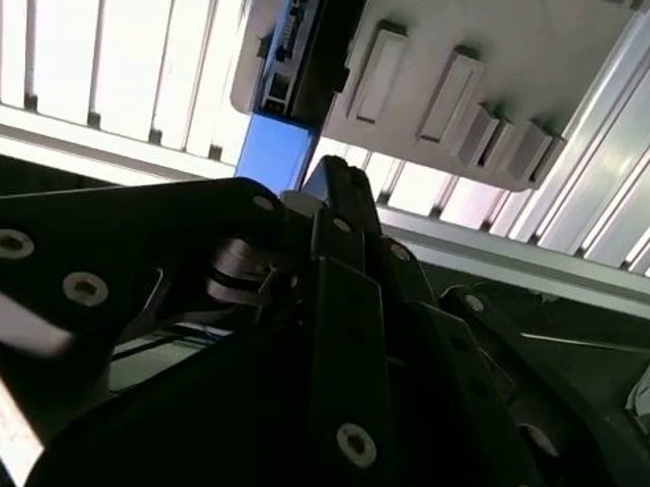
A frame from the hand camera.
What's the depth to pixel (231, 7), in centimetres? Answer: ~29.3 centimetres
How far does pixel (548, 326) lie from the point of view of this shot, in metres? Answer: ~1.519 metres
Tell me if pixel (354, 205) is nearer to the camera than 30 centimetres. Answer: yes
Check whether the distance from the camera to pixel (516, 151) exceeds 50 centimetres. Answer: no
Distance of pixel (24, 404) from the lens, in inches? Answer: ~2.6 inches
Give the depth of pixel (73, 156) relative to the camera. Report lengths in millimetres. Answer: ~338 millimetres
